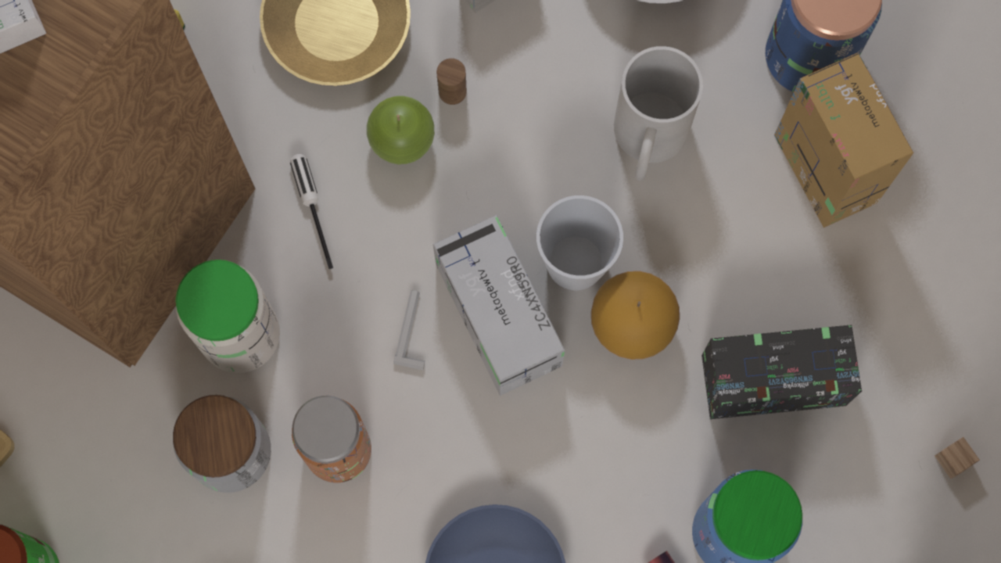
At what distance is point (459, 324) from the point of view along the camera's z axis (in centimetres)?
160.7

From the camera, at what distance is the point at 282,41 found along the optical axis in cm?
166.3

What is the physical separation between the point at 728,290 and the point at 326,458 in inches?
16.53

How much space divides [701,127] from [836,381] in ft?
0.961

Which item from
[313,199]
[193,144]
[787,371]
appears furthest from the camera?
[313,199]

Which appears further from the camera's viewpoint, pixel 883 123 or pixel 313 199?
pixel 313 199

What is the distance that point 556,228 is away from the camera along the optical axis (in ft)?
5.214

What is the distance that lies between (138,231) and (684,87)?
0.528 meters

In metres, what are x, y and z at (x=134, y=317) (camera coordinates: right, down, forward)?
(-0.323, 0.031, 1.518)

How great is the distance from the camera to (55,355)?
159.9 centimetres

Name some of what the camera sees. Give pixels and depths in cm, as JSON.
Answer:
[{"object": "cylinder", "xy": [451, 81], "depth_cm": 161.2}, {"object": "mug", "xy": [657, 96], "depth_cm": 165.9}]

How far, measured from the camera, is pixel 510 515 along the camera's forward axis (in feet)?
5.053

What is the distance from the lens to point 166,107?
4.326ft

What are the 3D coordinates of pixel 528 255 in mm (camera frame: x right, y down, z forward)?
(26, -25, 1623)

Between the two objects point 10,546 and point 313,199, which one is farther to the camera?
point 313,199

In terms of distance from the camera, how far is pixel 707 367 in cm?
156.7

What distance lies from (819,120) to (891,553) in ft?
1.301

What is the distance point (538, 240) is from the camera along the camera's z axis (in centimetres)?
153.6
